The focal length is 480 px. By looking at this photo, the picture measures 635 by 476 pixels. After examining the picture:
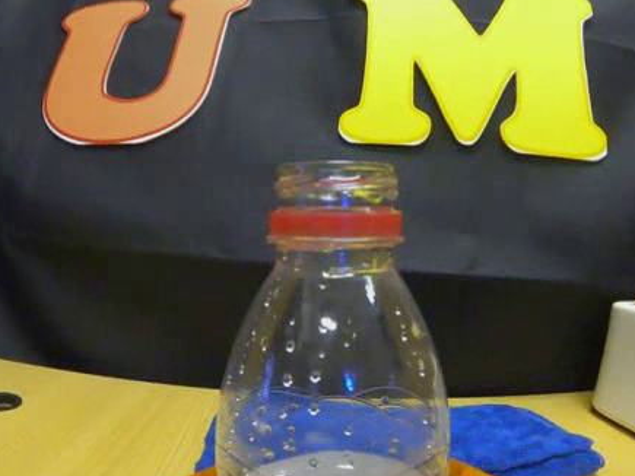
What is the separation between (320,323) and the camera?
0.089 meters

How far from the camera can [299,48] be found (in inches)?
20.79

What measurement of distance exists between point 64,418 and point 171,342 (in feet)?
0.568

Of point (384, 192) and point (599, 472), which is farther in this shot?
point (599, 472)

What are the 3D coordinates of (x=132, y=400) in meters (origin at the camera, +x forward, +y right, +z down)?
(0.444, -0.204, 0.196)

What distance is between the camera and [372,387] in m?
0.086

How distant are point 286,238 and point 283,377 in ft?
0.105

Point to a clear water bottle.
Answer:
(333, 430)

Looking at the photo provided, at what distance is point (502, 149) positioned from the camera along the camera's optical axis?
0.493 meters

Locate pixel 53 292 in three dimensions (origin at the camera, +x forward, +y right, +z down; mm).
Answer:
(524, -342, 73)

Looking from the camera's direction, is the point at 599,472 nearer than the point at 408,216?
Yes

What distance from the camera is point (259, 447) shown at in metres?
0.087

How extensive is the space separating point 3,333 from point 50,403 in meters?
0.225

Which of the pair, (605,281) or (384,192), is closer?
(384,192)

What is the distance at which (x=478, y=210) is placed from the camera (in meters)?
0.487

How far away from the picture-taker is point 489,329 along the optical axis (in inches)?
19.28

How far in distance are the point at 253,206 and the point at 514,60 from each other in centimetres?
37.7

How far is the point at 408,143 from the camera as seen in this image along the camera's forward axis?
1.644 feet
